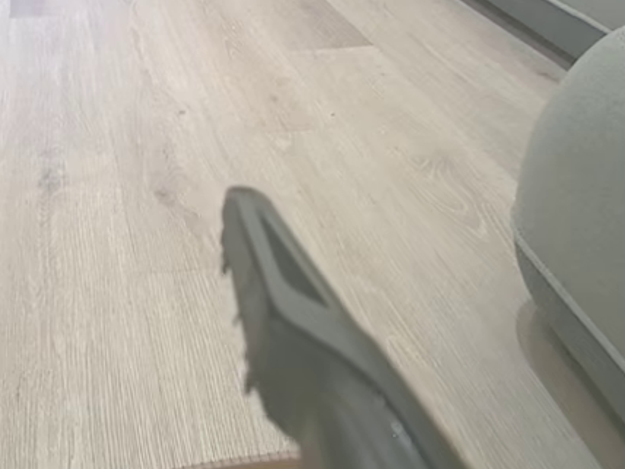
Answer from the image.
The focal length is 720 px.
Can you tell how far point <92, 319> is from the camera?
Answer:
The depth is 79.1 cm.
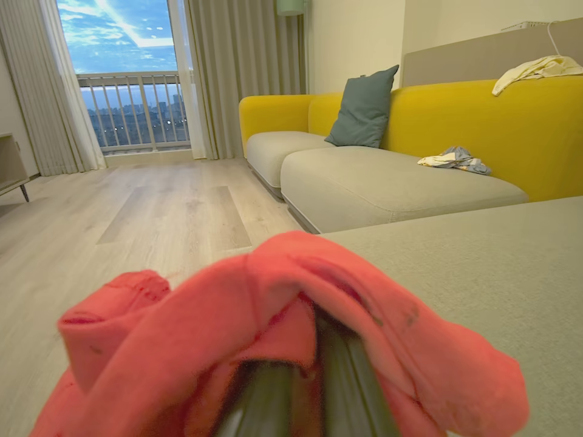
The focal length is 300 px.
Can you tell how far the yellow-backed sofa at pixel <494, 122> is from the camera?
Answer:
The depth is 104.2 cm.
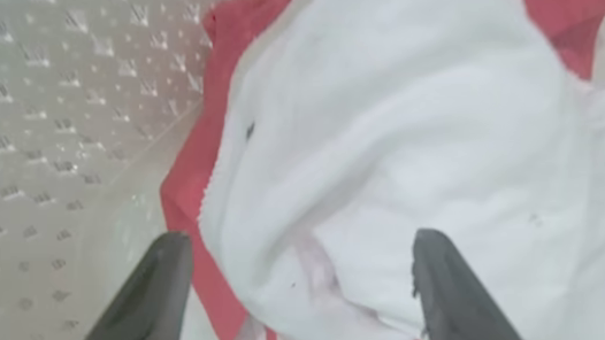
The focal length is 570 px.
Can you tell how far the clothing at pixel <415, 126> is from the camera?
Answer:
The depth is 13.2 cm.
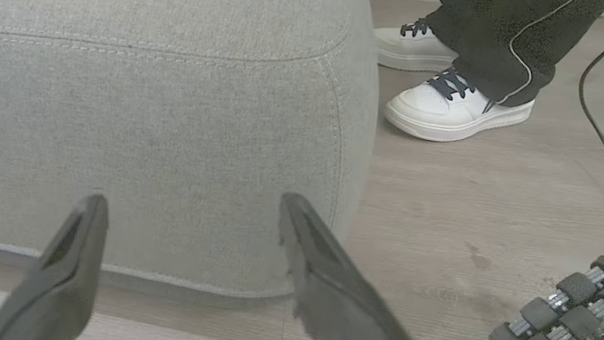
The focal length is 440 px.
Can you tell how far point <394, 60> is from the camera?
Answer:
The depth is 98.7 cm.
